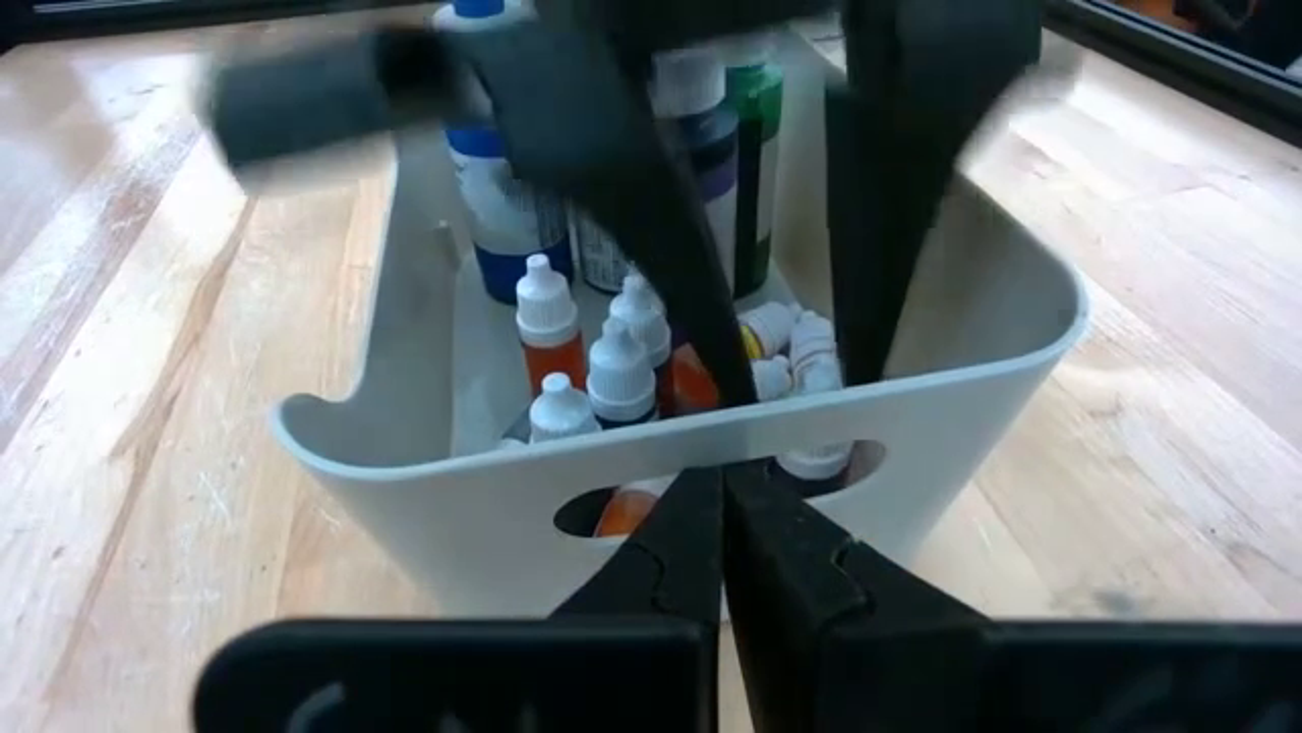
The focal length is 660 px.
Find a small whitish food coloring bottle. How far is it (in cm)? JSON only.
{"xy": [544, 304], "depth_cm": 18.1}
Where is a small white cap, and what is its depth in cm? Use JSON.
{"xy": [635, 306], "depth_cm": 15.7}
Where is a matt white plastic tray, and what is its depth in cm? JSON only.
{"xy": [454, 501], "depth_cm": 9.8}
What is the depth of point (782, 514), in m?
0.083
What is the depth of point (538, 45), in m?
0.111
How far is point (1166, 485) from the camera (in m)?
0.181
